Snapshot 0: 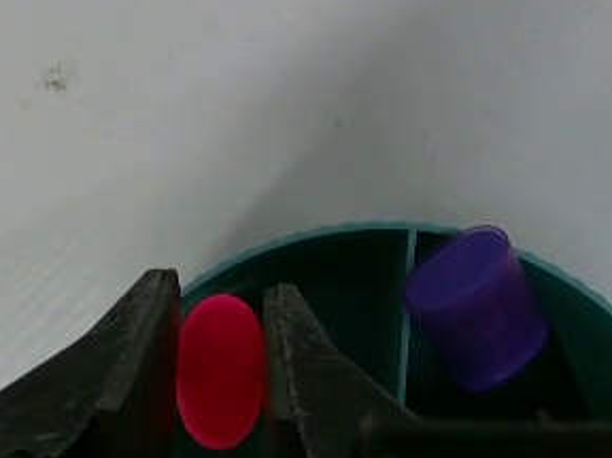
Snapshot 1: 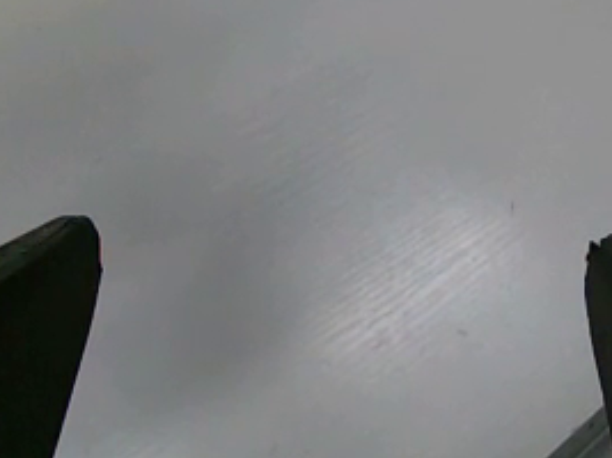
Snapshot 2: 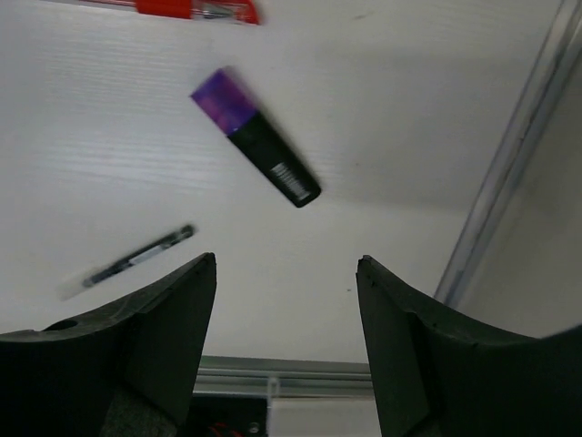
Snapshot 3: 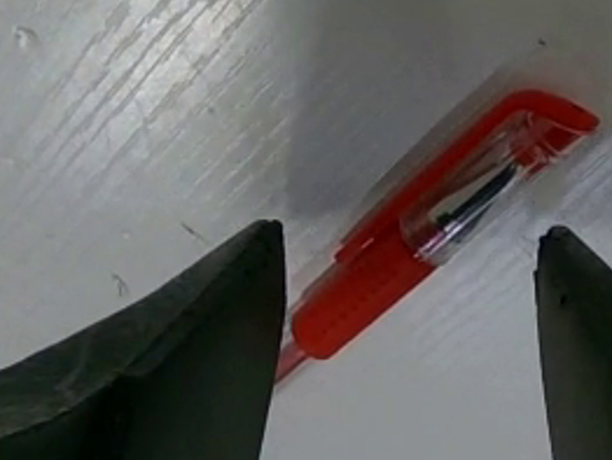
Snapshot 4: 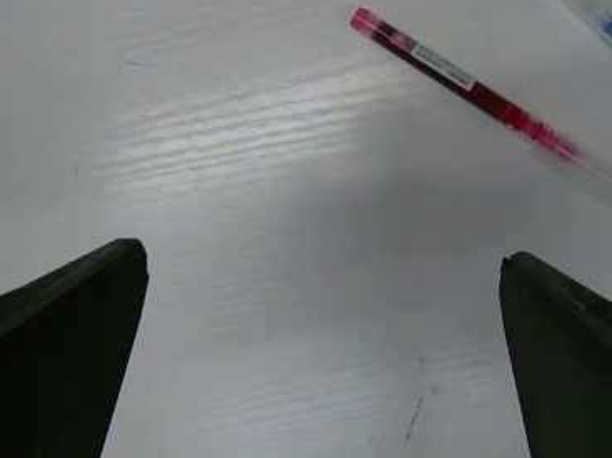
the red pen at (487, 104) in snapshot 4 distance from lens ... 27.3 cm.
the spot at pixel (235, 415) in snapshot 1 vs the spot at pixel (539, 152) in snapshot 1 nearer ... The spot at pixel (235, 415) in snapshot 1.
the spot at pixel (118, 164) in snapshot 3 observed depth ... 15.6 cm.
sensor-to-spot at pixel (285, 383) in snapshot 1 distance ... 35.2 cm.
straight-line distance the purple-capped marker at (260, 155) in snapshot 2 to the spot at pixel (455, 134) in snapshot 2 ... 13.1 cm.
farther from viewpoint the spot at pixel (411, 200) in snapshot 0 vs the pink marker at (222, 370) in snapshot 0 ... The spot at pixel (411, 200) in snapshot 0.
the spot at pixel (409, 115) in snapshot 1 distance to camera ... 36.7 cm.
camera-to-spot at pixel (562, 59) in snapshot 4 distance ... 27.1 cm.
